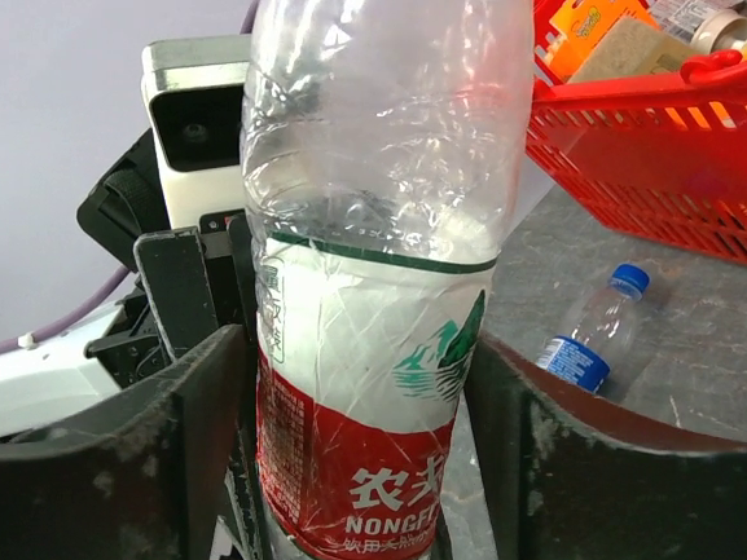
Q: With the camera held level facing south, which way from centre lies the bottle at (592,342), west or east?
A: west
Q: With col = int(2 * x / width), which index would the bottle at (592,342) get, column 0 or column 1?
A: column 1
Q: If the photo were rotated 180 degrees, which side would the blue cap at (627,273) end up on, left or right?
A: left
